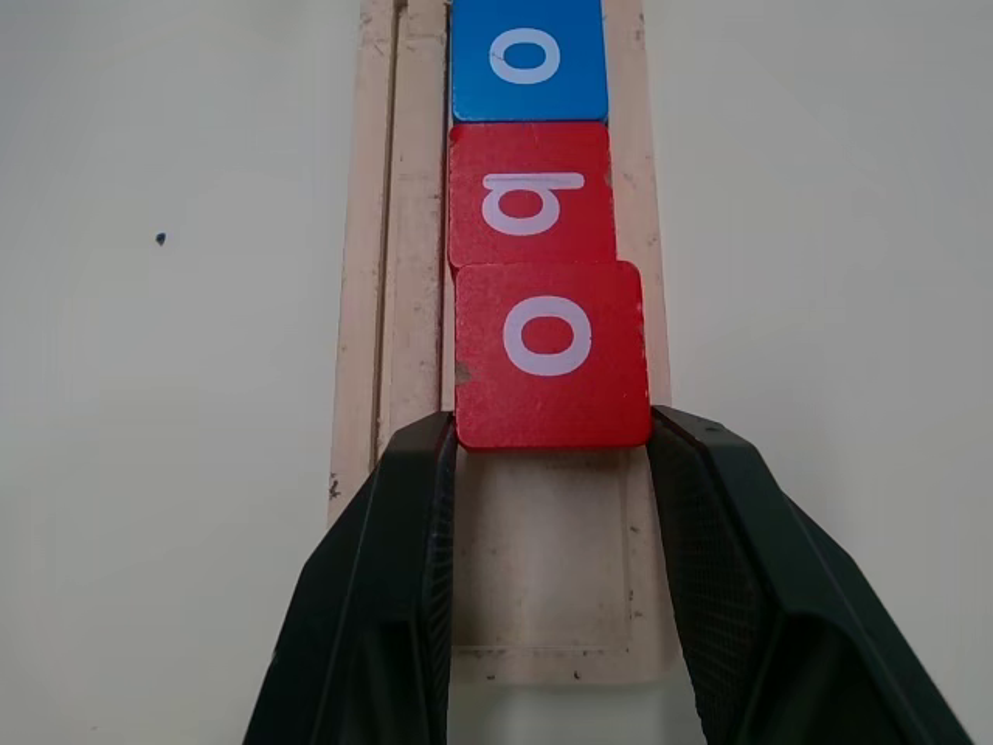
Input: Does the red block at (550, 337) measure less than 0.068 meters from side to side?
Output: yes
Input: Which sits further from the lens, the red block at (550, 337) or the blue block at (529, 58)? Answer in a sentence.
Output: As for the blue block at (529, 58) and the red block at (550, 337), the farther away is the blue block.
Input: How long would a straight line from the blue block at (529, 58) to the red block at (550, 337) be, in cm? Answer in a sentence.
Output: The real-world distance between the blue block at (529, 58) and the red block at (550, 337) is approximately 5.8 centimeters.
